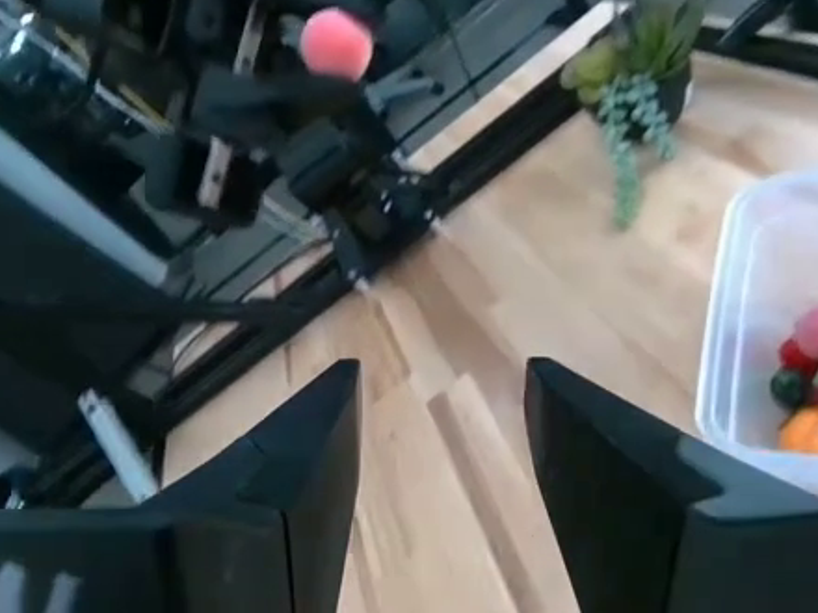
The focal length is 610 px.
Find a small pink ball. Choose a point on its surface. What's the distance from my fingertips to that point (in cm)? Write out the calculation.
Where the fingertips would meet: pixel (454, 383), depth ≈ 10.9 cm
Small pink ball: pixel (335, 38), depth ≈ 29.3 cm
Forward = object depth - fingertip depth = 29.3 - 10.9 = 18.4 cm
Right of the fingertips ≈ -4.0 cm
Down from the fingertips ≈ -13.6 cm
Distance = sqrt(forward^2 + right^2 + down^2) = sqrt(18.4^2 + (-4.0)^2 + (-13.6)^2) = 23.2 cm
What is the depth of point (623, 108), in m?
0.529
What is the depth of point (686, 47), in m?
0.503
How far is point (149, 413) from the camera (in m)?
0.724
